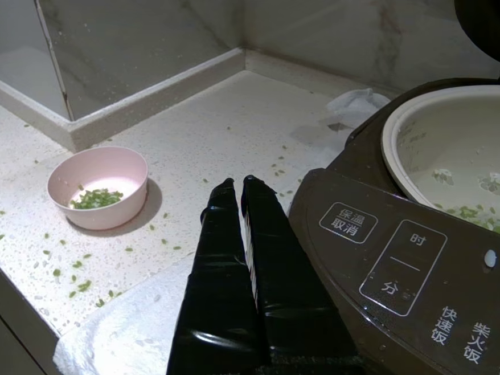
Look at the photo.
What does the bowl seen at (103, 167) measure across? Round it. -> 12 cm
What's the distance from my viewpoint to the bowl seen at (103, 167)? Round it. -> 48 cm
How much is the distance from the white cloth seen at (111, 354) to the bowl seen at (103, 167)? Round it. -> 25 cm
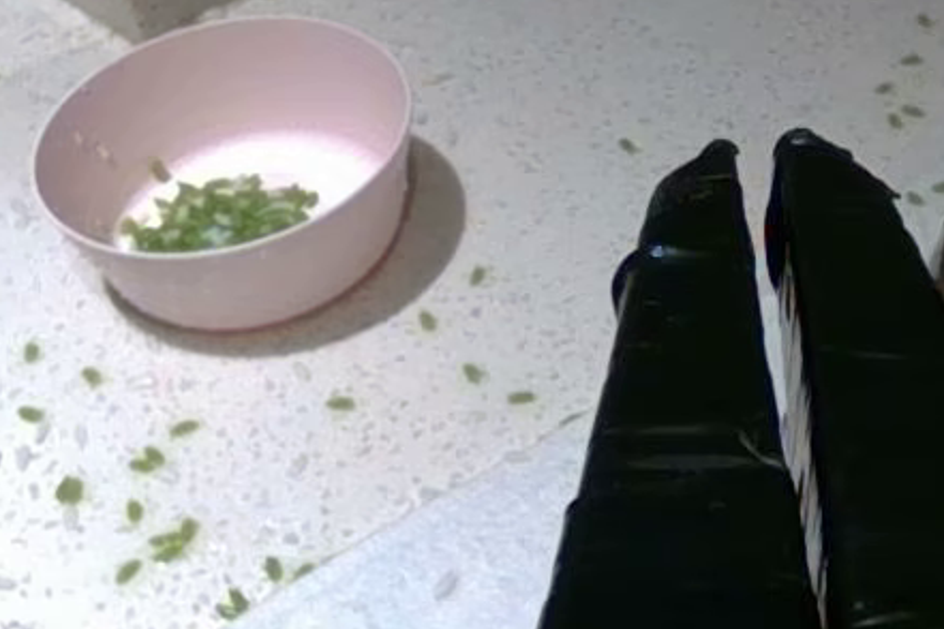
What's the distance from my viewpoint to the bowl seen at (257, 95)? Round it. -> 48 cm
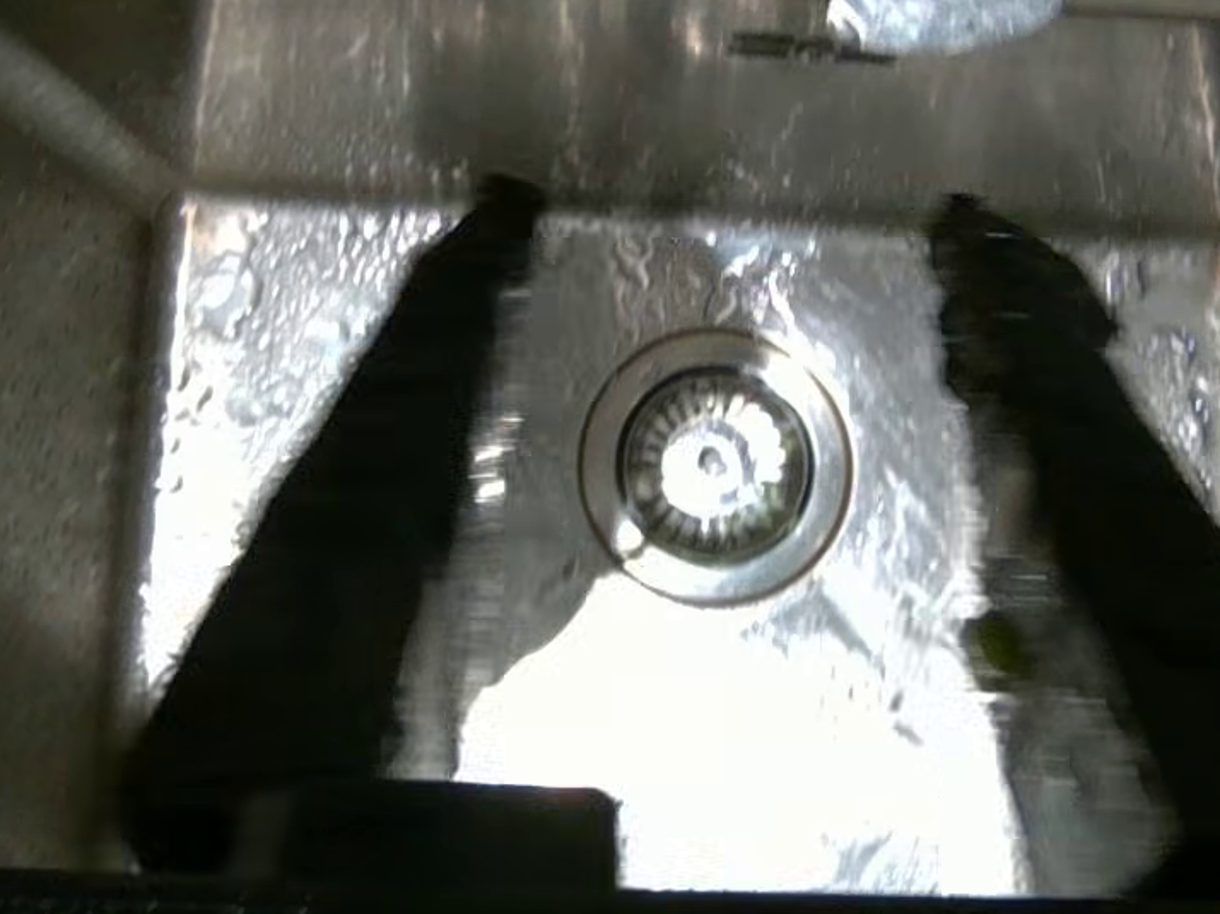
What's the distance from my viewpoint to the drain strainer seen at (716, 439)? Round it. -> 47 cm
